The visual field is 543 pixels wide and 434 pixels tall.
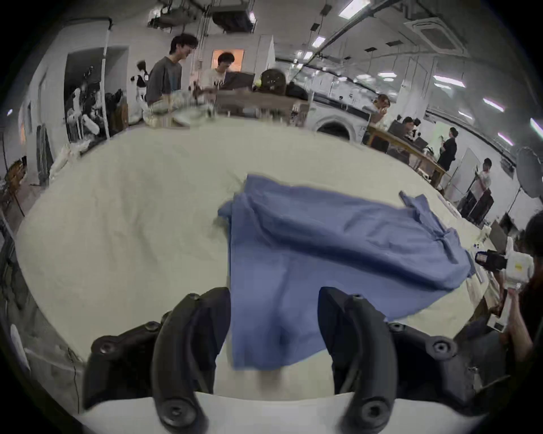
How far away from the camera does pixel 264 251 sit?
0.185 metres

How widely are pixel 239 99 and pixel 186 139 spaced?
43.12 inches

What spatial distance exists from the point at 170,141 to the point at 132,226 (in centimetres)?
35.0

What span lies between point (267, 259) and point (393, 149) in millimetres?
2811

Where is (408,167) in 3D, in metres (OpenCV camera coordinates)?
(1.104, -0.404, 0.954)

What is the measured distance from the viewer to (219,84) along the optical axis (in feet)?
3.400

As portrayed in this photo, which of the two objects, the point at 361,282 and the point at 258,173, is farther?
the point at 258,173

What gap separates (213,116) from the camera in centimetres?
67.6

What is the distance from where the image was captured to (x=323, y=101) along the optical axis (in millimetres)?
1084

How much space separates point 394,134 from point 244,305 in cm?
232.3

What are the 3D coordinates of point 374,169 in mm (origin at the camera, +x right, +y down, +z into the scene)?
(413, -192, 546)

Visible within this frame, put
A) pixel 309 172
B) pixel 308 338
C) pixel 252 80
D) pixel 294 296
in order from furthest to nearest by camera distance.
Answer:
pixel 252 80 > pixel 309 172 > pixel 294 296 > pixel 308 338

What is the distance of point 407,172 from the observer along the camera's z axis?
2.494 feet

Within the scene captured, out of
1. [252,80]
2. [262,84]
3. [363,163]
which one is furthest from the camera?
[252,80]

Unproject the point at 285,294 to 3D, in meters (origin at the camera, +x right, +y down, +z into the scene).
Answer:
(0.014, 0.078, 0.151)

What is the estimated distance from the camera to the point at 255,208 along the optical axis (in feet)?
0.703

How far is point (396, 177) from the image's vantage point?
578mm

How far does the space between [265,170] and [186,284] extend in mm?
270

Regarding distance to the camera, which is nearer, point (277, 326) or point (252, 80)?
point (277, 326)

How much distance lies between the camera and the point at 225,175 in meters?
0.294

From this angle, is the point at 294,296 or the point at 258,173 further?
the point at 258,173

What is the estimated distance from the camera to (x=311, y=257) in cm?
19.0

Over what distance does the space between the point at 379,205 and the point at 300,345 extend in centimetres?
31.3
